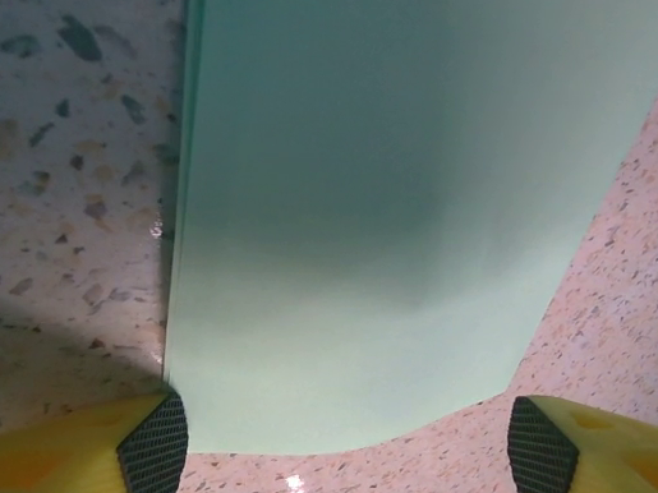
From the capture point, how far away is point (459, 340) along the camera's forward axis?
0.124 meters

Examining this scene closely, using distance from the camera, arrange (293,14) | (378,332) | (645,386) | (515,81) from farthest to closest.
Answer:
(645,386) > (378,332) > (515,81) > (293,14)

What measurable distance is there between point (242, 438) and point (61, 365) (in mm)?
44

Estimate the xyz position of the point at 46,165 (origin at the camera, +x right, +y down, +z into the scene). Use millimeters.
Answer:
(-34, -10, 61)

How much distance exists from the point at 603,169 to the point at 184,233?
0.093m

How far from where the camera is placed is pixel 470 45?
0.252ft

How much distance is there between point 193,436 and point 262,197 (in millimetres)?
55

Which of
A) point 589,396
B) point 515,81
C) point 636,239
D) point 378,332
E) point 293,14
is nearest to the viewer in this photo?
point 293,14

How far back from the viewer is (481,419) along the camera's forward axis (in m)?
0.157

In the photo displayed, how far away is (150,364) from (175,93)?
4.7 cm

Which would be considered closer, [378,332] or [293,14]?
[293,14]

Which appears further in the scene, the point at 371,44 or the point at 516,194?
the point at 516,194

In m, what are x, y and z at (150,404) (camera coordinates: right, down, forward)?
(-0.030, 0.026, 0.084)

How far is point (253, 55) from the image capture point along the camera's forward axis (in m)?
0.064

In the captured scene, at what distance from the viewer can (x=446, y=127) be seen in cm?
8.4

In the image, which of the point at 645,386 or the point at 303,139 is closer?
the point at 303,139

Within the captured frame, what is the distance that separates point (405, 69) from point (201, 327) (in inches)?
2.12

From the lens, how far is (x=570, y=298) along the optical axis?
0.138m

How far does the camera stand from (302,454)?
0.123 metres

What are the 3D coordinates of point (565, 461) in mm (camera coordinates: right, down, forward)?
(34, 31, 71)

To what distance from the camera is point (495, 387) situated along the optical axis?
14.8 centimetres

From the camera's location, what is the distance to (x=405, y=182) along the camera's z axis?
0.286 ft
